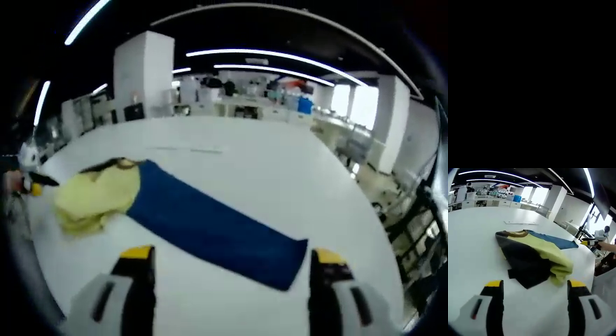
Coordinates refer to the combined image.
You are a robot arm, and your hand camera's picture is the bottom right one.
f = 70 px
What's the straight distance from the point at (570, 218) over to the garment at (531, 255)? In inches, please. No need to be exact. Close to 211 in.
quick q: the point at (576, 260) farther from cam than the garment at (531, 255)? yes
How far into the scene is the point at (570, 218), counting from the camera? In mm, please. Approximately 4230 mm.
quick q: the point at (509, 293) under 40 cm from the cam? yes
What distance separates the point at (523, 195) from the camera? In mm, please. Maybe 5588 mm.
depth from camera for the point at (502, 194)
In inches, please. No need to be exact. That's 161 in.
